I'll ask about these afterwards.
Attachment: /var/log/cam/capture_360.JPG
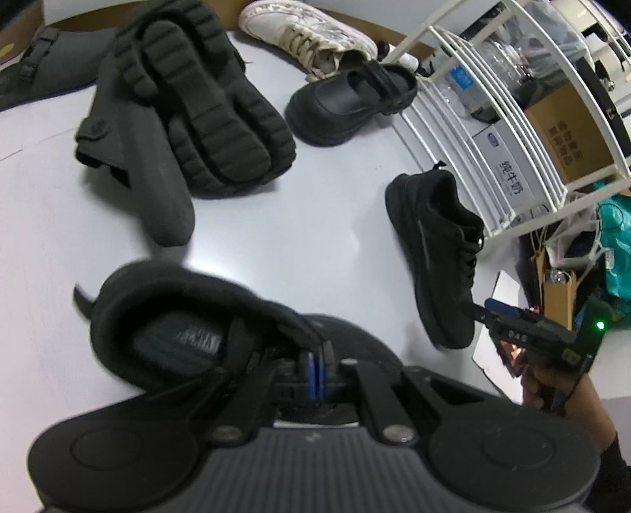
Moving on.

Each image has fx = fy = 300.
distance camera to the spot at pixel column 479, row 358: 48.3 centimetres.
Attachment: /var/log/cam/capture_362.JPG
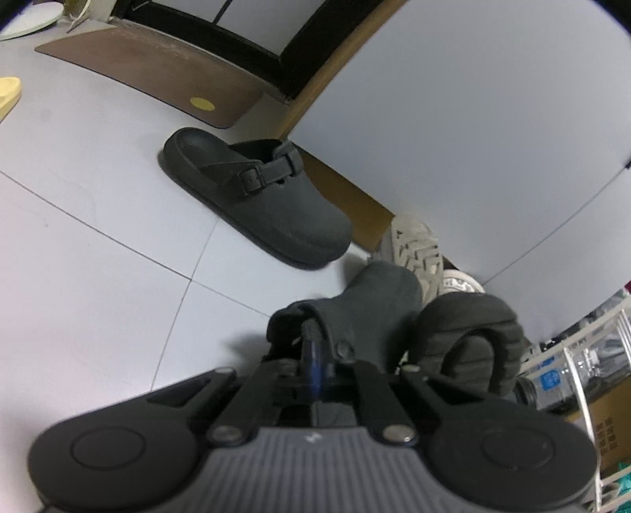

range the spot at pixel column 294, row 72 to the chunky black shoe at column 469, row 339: 82.1 centimetres.
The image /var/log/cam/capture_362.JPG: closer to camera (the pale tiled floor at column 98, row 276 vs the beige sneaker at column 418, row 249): The pale tiled floor.
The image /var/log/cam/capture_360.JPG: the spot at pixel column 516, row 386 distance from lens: 52.6 centimetres.
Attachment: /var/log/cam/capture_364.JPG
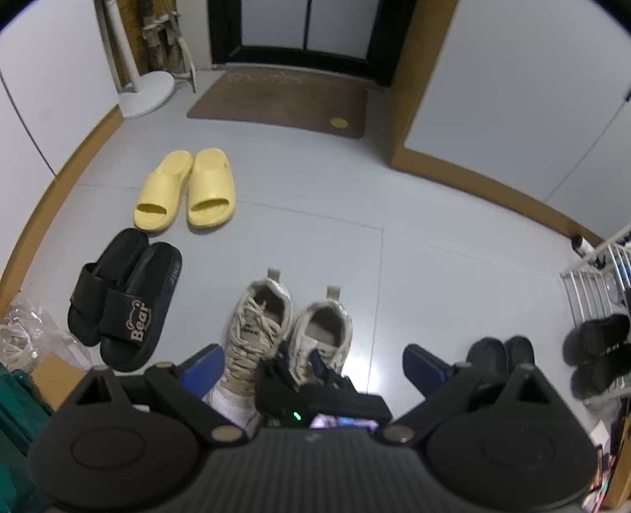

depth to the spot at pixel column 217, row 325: 52.1 centimetres.
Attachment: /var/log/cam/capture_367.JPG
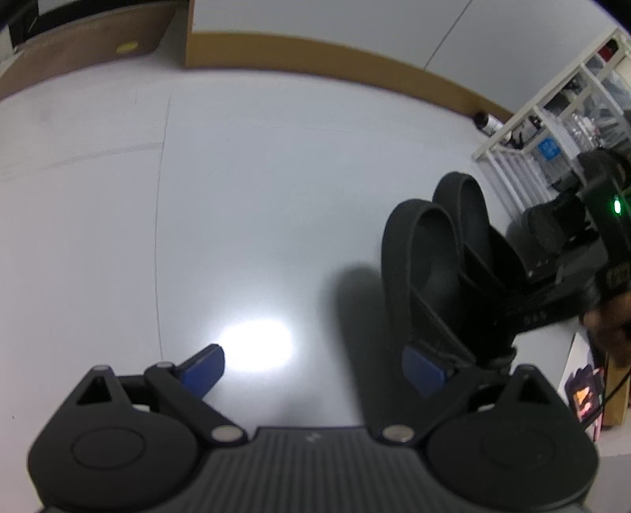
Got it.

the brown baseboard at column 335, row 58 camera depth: 46.3 centimetres.
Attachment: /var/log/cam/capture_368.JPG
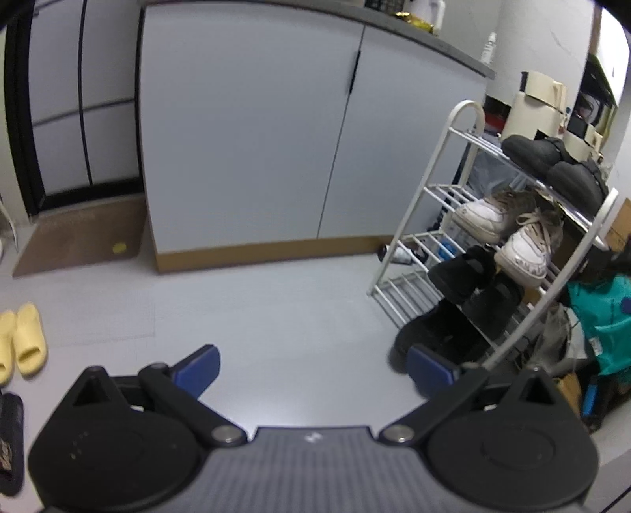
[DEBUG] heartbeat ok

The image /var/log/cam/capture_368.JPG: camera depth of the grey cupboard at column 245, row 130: 59.8 centimetres.
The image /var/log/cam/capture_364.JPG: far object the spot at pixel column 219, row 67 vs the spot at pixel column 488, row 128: The spot at pixel column 219, row 67.
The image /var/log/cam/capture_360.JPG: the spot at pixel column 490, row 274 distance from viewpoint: 56.1 centimetres.
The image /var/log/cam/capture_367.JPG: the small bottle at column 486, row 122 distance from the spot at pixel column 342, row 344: 75.4 centimetres.
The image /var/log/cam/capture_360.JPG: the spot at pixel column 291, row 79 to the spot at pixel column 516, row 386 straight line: 80.2 centimetres.
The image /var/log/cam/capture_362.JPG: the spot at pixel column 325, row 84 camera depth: 31.3 centimetres.
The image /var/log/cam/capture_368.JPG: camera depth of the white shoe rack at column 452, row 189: 74.4 centimetres.
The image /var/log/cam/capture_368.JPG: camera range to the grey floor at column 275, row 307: 80.1 centimetres.
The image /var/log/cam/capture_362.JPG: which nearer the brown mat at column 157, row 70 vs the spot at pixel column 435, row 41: The spot at pixel column 435, row 41.
